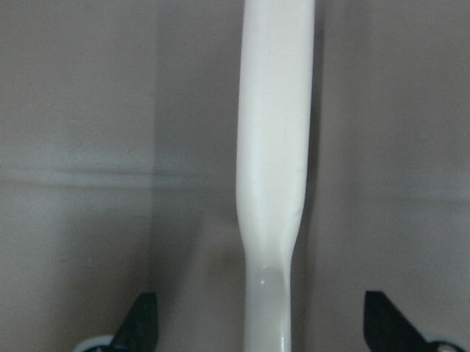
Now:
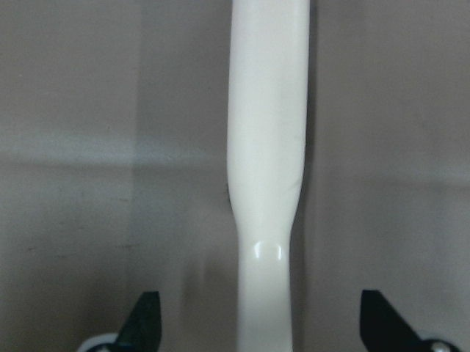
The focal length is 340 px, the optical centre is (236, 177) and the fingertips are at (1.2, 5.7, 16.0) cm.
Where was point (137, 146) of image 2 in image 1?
[156, 168]
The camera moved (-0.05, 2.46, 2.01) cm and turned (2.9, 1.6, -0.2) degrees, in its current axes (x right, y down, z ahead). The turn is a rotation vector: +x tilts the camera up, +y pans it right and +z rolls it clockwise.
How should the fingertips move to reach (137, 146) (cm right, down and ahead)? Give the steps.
Match in image 1: (156, 168)
Lens distortion: small
With the camera's turn undone = (156, 168) rotated by (-2.9, -1.6, 0.2) degrees = (146, 185)
Shift in y = 185 - 146 = 39 px
Pixels from centre = 185 - 177 = 8 px
Depth = (focal length * move down - pixels from centre * move ahead) / shift = (340 * 2.46 - 8 * 2.01) / 39 = (836.4 - 16.08) / 39 = 820.32 / 39 = 21.0 cm
Right of the camera = (x - centre x) * depth / focal length = (137 - 236) * 21.0 / 340 = -6.1 cm
Down from the camera = (y - centre y) * depth / focal length = (146 - 177) * 21.0 / 340 = -1.9 cm
From the fingertips = (right, down, depth) - fingertips = (-6.1, -1.9, 21.0) - (1.2, 5.7, 16.0) = (-7.3, -7.6, 5.0) cm
Would the fingertips close on that exact spot? no
